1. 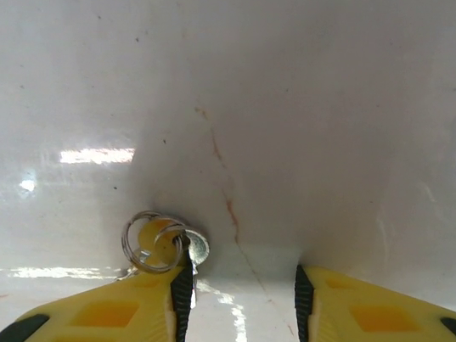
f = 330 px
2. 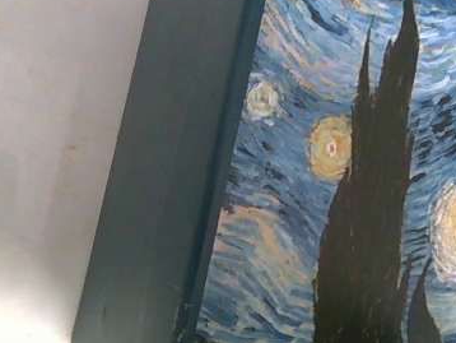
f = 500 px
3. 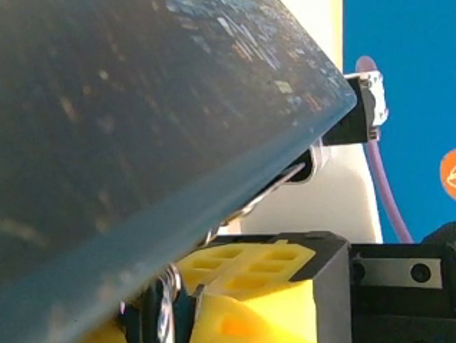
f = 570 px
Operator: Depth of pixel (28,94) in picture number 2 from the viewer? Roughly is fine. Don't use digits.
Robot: one hundred thirty-six millimetres
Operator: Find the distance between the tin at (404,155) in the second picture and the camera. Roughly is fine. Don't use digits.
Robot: ninety-five millimetres
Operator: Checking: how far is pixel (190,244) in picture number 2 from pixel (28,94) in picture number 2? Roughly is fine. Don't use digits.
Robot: eighty-one millimetres
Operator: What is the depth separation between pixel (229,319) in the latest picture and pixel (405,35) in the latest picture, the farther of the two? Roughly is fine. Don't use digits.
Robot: five hundred eighty-three millimetres
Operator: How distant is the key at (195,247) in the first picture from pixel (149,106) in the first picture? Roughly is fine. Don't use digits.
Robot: thirty-nine millimetres
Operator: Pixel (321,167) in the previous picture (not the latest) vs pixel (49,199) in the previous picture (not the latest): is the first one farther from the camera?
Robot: nope
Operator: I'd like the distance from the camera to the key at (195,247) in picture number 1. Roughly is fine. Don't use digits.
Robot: eighty-nine millimetres
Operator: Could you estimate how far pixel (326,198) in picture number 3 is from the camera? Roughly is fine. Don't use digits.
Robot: two hundred six millimetres
